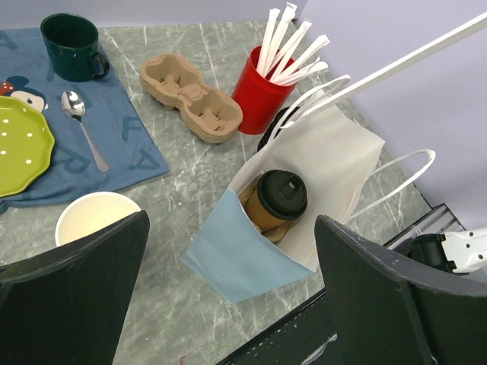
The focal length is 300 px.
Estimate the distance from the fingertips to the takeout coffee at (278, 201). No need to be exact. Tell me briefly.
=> roughly 31 centimetres
